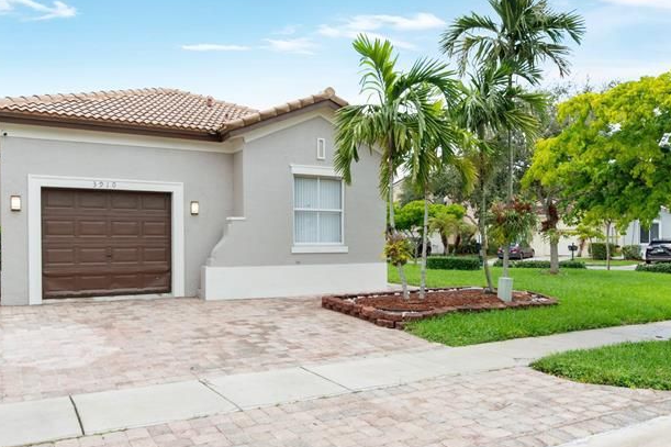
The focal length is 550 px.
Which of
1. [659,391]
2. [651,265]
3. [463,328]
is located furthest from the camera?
[651,265]

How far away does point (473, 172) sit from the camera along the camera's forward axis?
1161 cm

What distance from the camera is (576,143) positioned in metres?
9.25

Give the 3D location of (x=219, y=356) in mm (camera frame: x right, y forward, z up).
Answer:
(-1557, 7310, -1781)

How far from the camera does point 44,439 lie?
4342mm

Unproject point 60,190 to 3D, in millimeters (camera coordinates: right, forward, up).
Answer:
(-5951, 12021, 706)

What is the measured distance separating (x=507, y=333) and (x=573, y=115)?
381 centimetres

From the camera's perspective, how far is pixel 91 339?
8.19 meters

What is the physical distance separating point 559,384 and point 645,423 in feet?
4.23

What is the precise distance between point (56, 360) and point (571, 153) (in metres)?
8.55

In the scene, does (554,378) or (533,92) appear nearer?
(554,378)

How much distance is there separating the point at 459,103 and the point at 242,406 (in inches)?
330

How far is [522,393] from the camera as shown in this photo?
5839 mm

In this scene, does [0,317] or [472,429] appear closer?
[472,429]

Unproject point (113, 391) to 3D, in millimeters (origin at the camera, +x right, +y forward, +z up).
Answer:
(-2308, 5678, -1751)

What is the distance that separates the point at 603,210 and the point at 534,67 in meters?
3.92

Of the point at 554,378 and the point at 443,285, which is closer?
the point at 554,378

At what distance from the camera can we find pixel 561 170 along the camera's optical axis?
1046 cm

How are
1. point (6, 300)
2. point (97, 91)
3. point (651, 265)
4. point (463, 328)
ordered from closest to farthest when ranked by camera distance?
point (463, 328), point (6, 300), point (97, 91), point (651, 265)

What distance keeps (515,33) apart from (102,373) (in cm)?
1016

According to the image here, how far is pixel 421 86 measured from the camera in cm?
1071

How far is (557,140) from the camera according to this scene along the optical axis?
33.4 feet

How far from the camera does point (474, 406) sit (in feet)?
17.6
